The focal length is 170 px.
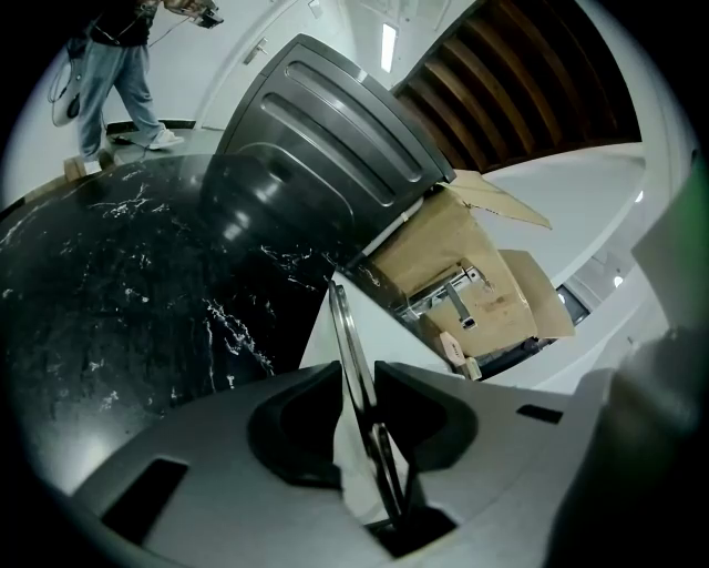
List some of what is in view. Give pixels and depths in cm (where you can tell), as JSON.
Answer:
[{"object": "grey ribbed bin", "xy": [322, 133], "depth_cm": 30.2}, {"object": "person", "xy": [116, 66]}, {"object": "cardboard box", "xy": [465, 276], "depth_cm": 31.3}]

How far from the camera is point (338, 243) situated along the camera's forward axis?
0.309 metres

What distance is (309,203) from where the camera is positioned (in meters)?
0.407

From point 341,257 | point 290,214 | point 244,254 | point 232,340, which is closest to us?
point 232,340

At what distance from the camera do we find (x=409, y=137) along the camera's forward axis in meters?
0.303

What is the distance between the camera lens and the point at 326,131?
0.980 ft

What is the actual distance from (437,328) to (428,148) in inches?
18.94

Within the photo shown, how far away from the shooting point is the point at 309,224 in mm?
273

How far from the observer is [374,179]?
37.2 centimetres

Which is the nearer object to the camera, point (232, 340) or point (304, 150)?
point (232, 340)

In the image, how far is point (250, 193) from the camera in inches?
7.99

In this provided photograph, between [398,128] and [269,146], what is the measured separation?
302 mm

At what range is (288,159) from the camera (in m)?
0.334

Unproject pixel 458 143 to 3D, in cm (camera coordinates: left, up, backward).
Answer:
(-106.8, 143.4, -127.7)

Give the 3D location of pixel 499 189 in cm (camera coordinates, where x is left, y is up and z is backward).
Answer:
(-52.1, 33.6, -44.9)

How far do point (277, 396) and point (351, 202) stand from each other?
437mm

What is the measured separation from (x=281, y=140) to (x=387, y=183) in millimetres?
276
